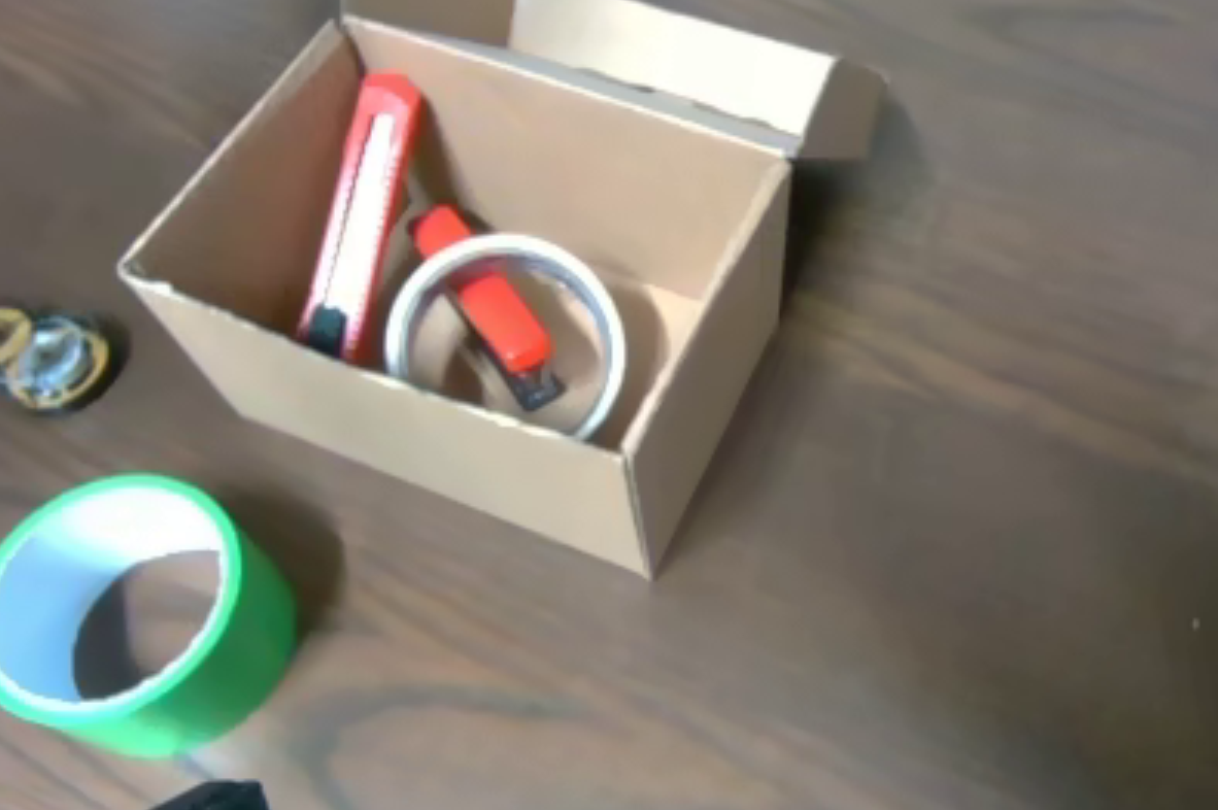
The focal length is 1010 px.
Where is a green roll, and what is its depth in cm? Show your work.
Location: (131, 520)
Opposite edges: (26, 522), (231, 727)
Size in pixels = √((231 - 26)² + (727 - 522)²) = 290 px
Physical size ≈ 10.0 cm
Depth = focal length · physical size / size in pixels = 1010 · 10.0 / 290 = 34.8 cm
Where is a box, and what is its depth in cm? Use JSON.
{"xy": [619, 125], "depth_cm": 38.0}
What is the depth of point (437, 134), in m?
0.428
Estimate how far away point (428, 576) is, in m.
0.391
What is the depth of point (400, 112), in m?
0.383
